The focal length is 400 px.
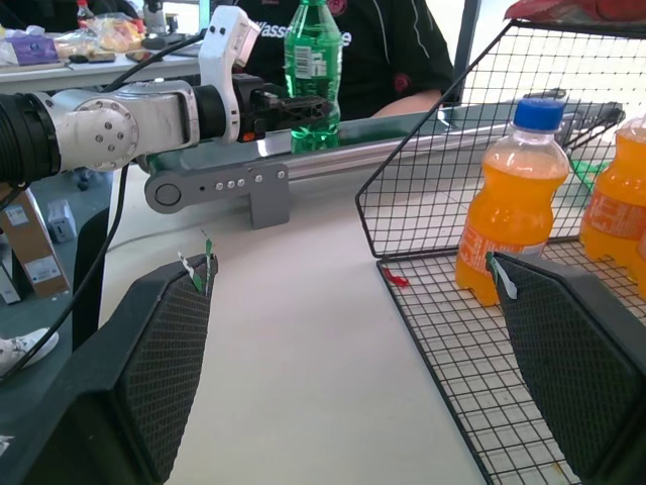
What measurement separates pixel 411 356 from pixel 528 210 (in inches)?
5.13

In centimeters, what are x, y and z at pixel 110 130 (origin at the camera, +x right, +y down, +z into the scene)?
(-16.0, -8.5, 30.2)

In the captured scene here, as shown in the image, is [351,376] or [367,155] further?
[367,155]

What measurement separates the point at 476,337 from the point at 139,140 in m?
0.309

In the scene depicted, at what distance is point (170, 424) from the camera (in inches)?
2.74

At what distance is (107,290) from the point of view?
33.9 cm

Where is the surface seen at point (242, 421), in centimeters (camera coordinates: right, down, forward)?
(-4.6, 10.8, 23.7)

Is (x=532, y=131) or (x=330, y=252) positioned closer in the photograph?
(x=532, y=131)

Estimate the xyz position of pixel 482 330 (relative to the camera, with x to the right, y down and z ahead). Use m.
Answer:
(0.124, 0.067, 0.299)

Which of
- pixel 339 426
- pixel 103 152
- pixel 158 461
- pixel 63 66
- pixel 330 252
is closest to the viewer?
pixel 158 461

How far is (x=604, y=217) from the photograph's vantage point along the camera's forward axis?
13.96 inches

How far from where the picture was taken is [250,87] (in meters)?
0.382

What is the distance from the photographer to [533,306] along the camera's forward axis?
8.0 cm

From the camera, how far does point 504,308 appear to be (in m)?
0.095

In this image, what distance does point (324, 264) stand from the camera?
37.3 centimetres

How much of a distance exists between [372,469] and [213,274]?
0.172m

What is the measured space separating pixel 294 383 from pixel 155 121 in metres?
0.240

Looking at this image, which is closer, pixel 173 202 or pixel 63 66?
pixel 173 202

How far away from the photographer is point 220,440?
228 millimetres

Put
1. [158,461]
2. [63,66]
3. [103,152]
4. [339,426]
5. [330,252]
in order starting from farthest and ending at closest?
[63,66] > [330,252] > [103,152] > [339,426] > [158,461]

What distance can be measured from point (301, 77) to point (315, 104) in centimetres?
3.7

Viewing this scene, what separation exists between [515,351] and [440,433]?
0.168 m

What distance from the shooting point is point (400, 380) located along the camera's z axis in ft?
0.861
